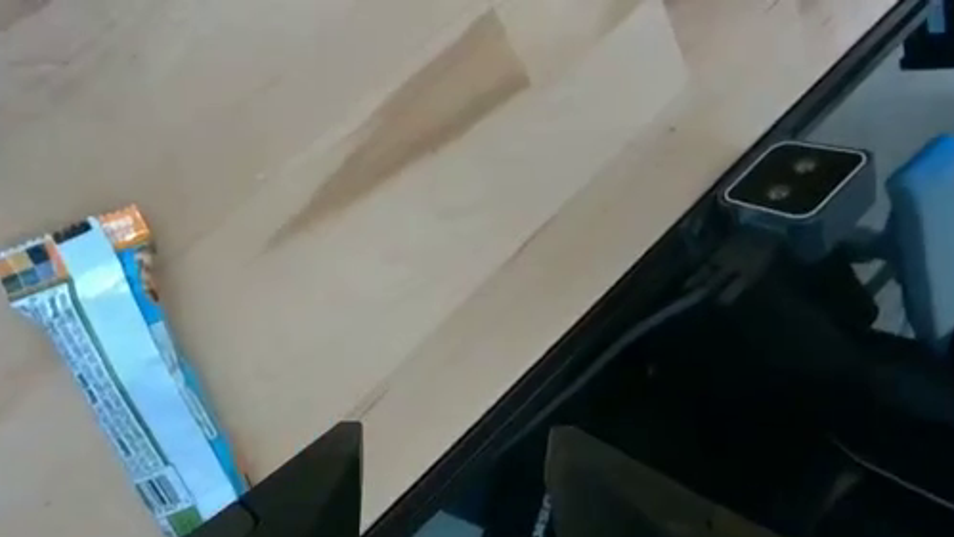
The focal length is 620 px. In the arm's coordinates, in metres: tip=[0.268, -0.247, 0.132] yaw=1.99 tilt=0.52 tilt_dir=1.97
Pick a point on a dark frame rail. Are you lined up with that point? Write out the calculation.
Dark frame rail: at (656, 287)
Going straight down, the gripper lands at: (253, 294)
Gap right in the picture ~ 0.192 m
Gap up in the picture ~ -0.020 m
Picture right, in the arm's axes = (cos(yaw), sin(yaw)) = (cos(1.99), sin(1.99)) = (-0.407, 0.913)
Picture up, in the arm's axes = (-sin(yaw), cos(yaw)) = (-0.913, -0.407)
Move = gap right * picture right + gap up * picture up = 0.192 * (-0.407, 0.913) + (-0.020) * (-0.913, -0.407) = (-0.060, 0.183) m
New position = tip + move = (0.268, -0.247) + (-0.060, 0.183) = (0.208, -0.064) m
Length of the move = sqrt((-0.060)**2 + 0.183**2) = 0.193 m
Lined up (within 0.02 m)? 0.193 >= 0.02, so no
